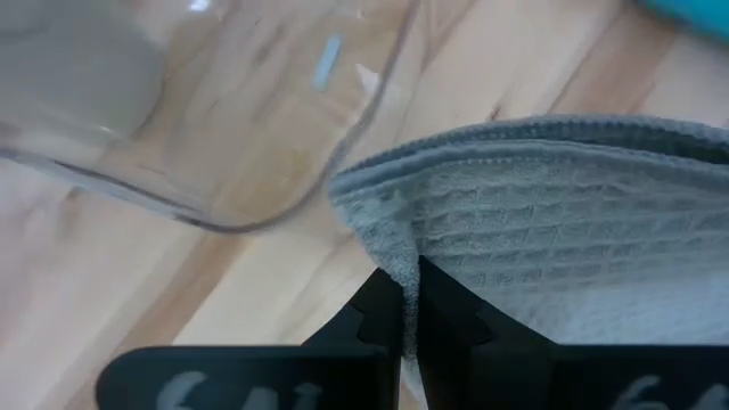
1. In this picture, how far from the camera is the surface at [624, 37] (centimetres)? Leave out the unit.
21
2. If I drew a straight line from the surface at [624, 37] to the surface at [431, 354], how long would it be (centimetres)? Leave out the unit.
23
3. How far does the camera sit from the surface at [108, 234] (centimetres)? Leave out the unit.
24
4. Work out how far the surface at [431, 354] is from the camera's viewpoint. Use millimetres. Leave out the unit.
77
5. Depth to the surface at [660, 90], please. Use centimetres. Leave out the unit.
20
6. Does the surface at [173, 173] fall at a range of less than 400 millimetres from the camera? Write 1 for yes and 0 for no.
1
